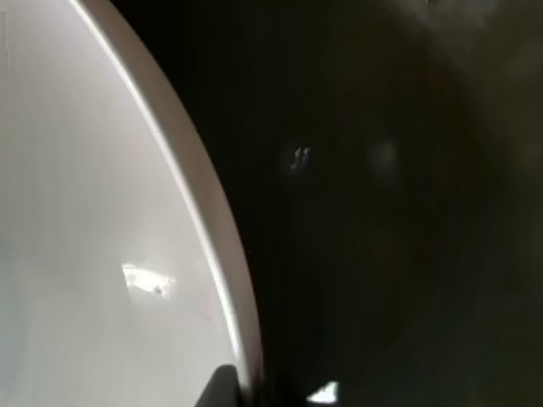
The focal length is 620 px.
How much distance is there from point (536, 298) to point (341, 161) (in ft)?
0.160

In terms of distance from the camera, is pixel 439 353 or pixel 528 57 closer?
pixel 528 57

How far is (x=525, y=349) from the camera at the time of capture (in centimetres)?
13.1

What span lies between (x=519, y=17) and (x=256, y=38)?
0.180 ft

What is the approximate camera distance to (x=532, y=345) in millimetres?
130

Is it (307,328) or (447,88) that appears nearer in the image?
(447,88)

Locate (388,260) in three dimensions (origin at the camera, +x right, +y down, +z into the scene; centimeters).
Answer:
(2.6, 1.2, 13.8)

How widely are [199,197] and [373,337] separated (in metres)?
0.055

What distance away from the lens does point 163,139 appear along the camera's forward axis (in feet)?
0.385

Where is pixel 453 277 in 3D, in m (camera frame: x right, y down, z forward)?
(0.039, 0.016, 0.133)

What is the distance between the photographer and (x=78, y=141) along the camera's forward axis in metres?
0.125

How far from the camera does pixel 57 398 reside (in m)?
0.149

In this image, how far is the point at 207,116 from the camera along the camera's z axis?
5.78 inches

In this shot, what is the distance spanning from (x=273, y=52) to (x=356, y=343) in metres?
0.070

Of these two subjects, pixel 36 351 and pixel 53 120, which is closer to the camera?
pixel 53 120

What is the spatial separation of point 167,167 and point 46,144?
30 millimetres

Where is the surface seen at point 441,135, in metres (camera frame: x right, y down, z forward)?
(0.035, -0.014, 0.127)

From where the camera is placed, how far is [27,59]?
0.124 meters

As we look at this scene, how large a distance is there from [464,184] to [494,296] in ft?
0.080

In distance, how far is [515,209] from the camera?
0.411 feet

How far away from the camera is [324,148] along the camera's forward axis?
137mm
